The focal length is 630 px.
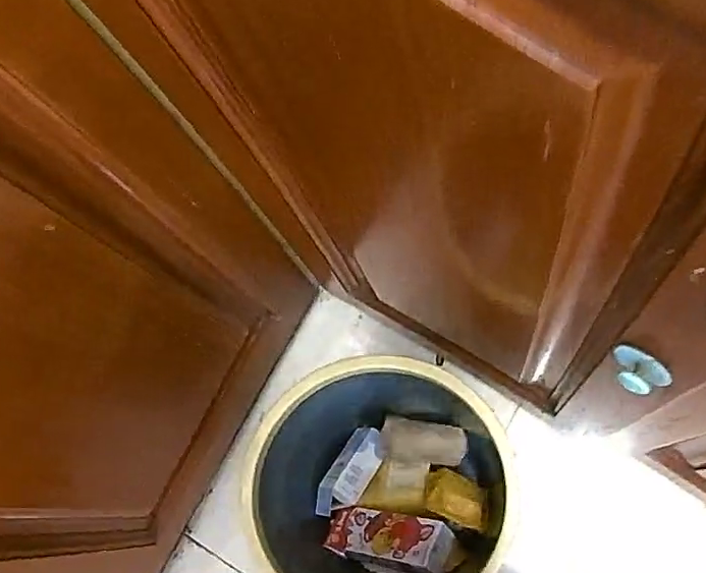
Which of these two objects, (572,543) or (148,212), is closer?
(148,212)

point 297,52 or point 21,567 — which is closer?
point 297,52

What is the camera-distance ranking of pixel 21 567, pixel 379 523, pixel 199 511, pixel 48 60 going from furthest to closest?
1. pixel 199 511
2. pixel 379 523
3. pixel 21 567
4. pixel 48 60

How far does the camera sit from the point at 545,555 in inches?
24.50

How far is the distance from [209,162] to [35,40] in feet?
0.626

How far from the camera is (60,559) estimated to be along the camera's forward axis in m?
0.461

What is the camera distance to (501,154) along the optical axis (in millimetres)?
229

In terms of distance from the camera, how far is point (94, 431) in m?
0.463

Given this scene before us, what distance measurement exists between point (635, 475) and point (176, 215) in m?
0.548

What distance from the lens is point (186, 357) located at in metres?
0.551

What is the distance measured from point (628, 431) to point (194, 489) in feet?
1.547

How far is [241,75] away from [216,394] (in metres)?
0.410

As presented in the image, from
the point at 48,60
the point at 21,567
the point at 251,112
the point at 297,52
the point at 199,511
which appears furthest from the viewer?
the point at 199,511

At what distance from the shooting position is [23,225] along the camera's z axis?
1.060 feet

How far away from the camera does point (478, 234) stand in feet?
1.054

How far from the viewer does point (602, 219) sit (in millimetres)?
225

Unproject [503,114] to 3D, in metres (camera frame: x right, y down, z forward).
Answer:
(0.051, -0.060, 0.202)

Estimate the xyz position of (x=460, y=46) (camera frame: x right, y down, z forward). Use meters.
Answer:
(0.033, -0.074, 0.179)

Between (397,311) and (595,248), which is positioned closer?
(595,248)

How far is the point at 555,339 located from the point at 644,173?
0.236m

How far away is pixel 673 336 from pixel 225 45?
0.780ft

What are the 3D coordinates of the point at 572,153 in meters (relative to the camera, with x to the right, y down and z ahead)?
(0.072, -0.047, 0.197)

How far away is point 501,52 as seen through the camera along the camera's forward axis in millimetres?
169
